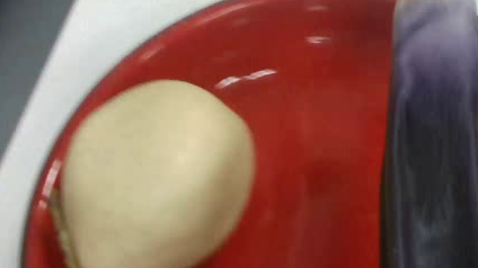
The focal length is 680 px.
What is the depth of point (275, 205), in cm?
31.9
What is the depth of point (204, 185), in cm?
26.6
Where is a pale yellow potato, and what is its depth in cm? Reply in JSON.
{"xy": [157, 175], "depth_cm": 25.9}
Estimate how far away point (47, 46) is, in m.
0.364
